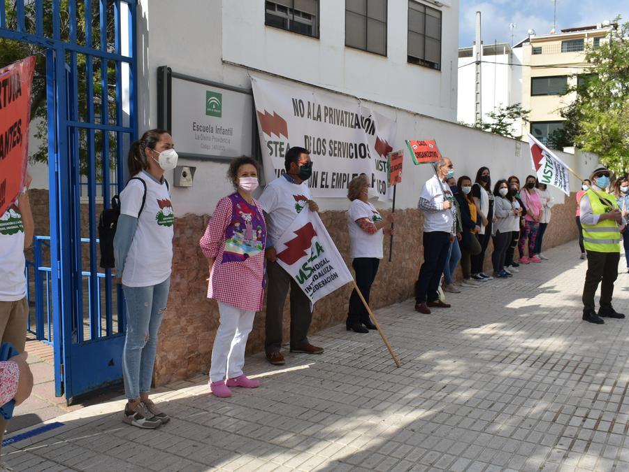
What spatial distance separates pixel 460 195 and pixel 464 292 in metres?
1.54

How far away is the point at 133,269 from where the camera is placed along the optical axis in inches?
159

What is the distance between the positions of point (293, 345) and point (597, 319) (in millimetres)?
4024

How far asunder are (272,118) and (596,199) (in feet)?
13.6

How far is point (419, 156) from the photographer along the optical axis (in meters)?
8.59

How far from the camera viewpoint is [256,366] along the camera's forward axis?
5724 millimetres

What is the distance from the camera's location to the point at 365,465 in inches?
145

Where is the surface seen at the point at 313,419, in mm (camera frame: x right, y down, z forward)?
(-8, 1319, 4407)

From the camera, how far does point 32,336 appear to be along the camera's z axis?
22.5 ft

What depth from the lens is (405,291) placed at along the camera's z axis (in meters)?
9.02

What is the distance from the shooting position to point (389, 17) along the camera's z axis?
15.5m

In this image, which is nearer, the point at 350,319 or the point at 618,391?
the point at 618,391

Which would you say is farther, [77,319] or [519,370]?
[519,370]

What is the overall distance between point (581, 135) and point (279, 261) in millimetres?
20638

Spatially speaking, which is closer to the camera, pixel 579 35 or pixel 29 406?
pixel 29 406

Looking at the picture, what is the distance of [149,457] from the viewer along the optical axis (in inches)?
147

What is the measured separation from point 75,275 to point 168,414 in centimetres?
128

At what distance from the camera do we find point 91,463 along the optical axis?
144 inches

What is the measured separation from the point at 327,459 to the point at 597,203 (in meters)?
5.28

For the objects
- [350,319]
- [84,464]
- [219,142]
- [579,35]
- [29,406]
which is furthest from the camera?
[579,35]

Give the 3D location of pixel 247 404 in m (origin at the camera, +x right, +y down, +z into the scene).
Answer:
(-0.52, 1.29, 4.69)

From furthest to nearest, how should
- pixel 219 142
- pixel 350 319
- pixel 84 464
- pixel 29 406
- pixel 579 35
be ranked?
pixel 579 35, pixel 350 319, pixel 219 142, pixel 29 406, pixel 84 464

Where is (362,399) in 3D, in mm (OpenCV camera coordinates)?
(378, 1291, 4833)
